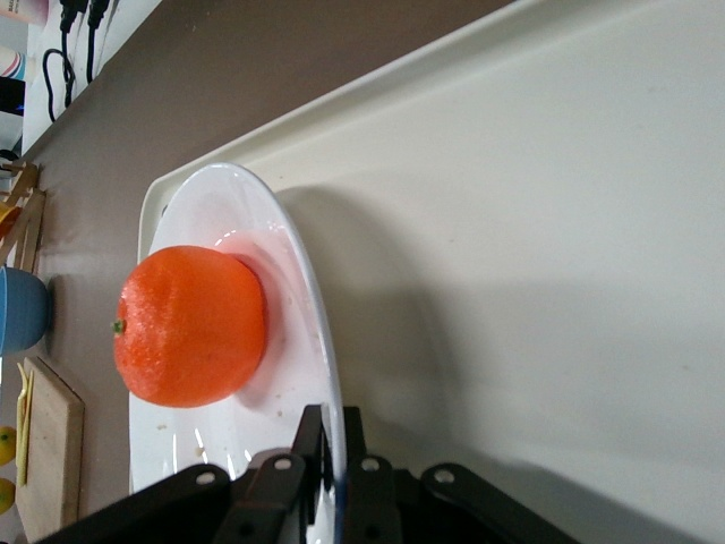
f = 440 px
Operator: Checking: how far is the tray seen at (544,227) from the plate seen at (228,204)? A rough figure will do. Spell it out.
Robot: One hundred forty-five millimetres
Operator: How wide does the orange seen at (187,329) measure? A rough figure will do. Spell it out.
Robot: Sixty-eight millimetres
